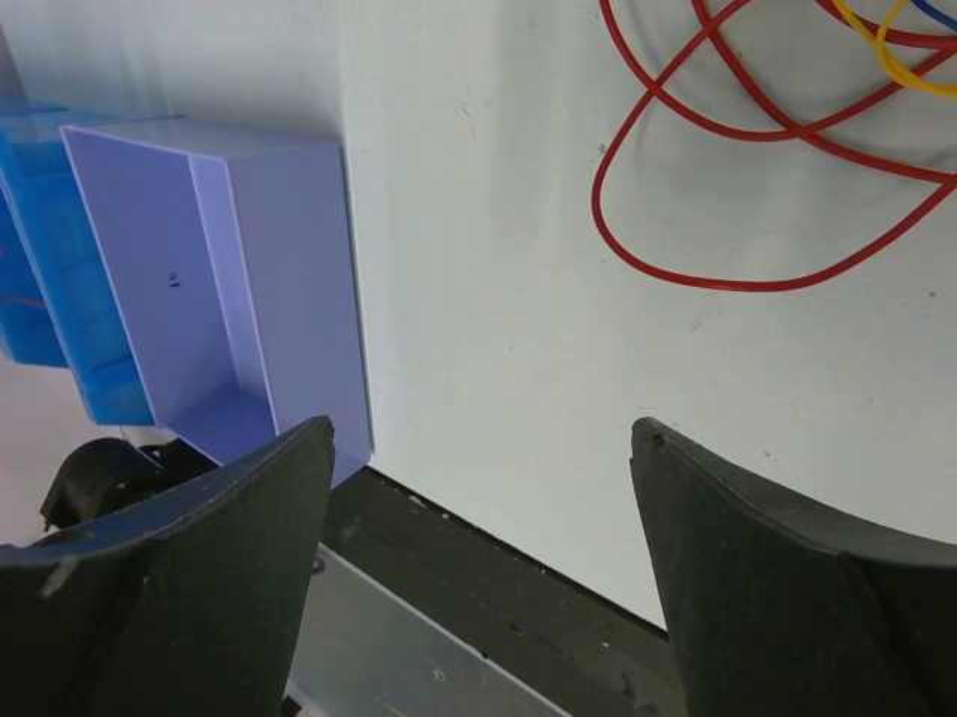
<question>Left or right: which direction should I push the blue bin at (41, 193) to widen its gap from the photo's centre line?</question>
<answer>left</answer>
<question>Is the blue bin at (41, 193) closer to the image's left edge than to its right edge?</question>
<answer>yes</answer>
